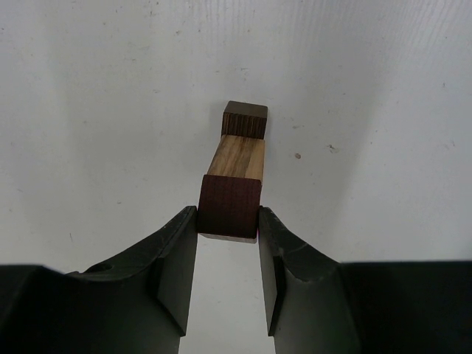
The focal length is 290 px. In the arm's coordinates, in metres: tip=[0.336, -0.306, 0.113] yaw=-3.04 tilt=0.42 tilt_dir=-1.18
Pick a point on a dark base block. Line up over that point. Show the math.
Dark base block: at (245, 120)
Where the gripper would land: (226, 212)
Error right in the picture ≈ 0.003 m
Error up in the picture ≈ 0.030 m
Picture right, in the arm's axes = (cos(yaw), sin(yaw)) = (cos(-3.04), sin(-3.04)) = (-0.995, -0.101)
Picture up, in the arm's axes = (-sin(yaw), cos(yaw)) = (0.101, -0.995)
Move = error right · picture right + error up · picture up = 0.003 · (-0.995, -0.101) + 0.030 · (0.101, -0.995) = (0.000, -0.030) m
Target = tip + move = (0.336, -0.306) + (0.000, -0.030) = (0.336, -0.336) m
Distance to move = √(0.000² + (-0.030)²) = 0.030 m
Already lined up (within 0.02 m)? 0.030 ≥ 0.02, so no
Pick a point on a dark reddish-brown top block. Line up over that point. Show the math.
Dark reddish-brown top block: at (230, 203)
Where the gripper would land: (226, 212)
Error right in the picture ≈ 0.003 m
Error up in the picture ≈ 0.007 m
Picture right, in the arm's axes = (cos(yaw), sin(yaw)) = (cos(-3.04), sin(-3.04)) = (-0.995, -0.101)
Picture up, in the arm's axes = (-sin(yaw), cos(yaw)) = (0.101, -0.995)
Move = error right · picture right + error up · picture up = 0.003 · (-0.995, -0.101) + 0.007 · (0.101, -0.995) = (-0.002, -0.007) m
Target = tip + move = (0.336, -0.306) + (-0.002, -0.007) = (0.334, -0.313) m
Distance to move = √((-0.002)² + (-0.007)²) = 0.007 m
Already lined up (within 0.02 m)? 0.007 < 0.02, so yes
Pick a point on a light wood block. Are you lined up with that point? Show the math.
Light wood block: at (237, 156)
Where the gripper would land: (226, 212)
Error right in the picture ≈ 0.002 m
Error up in the picture ≈ 0.017 m
Picture right, in the arm's axes = (cos(yaw), sin(yaw)) = (cos(-3.04), sin(-3.04)) = (-0.995, -0.101)
Picture up, in the arm's axes = (-sin(yaw), cos(yaw)) = (0.101, -0.995)
Move = error right · picture right + error up · picture up = 0.002 · (-0.995, -0.101) + 0.017 · (0.101, -0.995) = (0.000, -0.017) m
Target = tip + move = (0.336, -0.306) + (0.000, -0.017) = (0.336, -0.323) m
Distance to move = √(0.000² + (-0.017)²) = 0.017 m
Lined up (within 0.02 m)? 0.017 < 0.02, so yes
